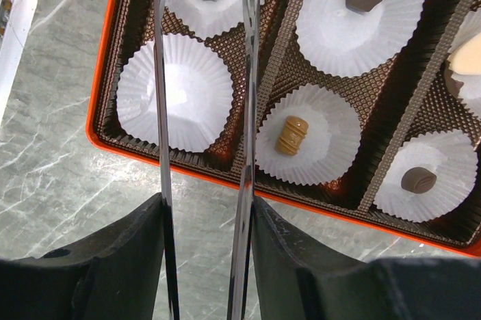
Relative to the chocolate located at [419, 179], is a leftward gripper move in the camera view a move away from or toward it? away from
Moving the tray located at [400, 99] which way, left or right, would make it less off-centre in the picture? left
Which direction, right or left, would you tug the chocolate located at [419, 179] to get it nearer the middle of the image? left
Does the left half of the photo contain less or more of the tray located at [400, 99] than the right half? less
